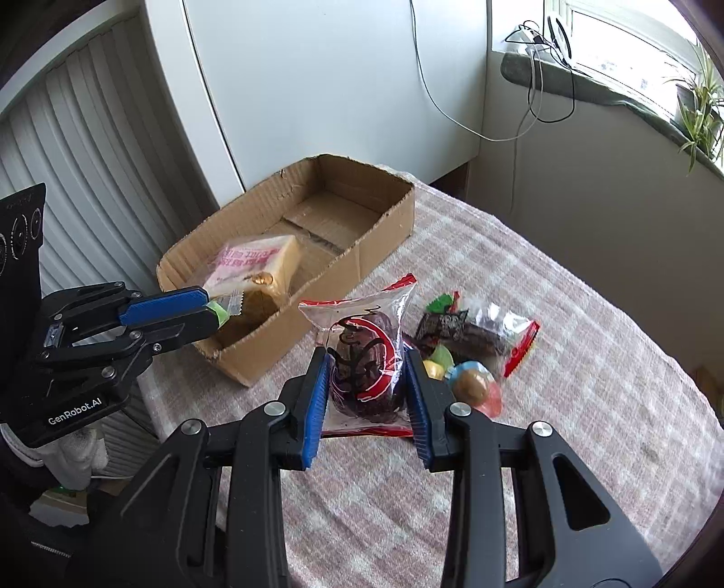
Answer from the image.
closer to camera (the point at x=389, y=230 vs the point at x=282, y=327) - the point at x=282, y=327
more remote of the point at x=198, y=313 and the point at x=335, y=479 - the point at x=335, y=479
the point at x=389, y=230 ↔ the point at x=426, y=426 distance - 8.5 in
3D dist the point at x=477, y=370 to the point at x=282, y=327 - 5.9 in
the point at x=424, y=181 camera depth - 23.1 in
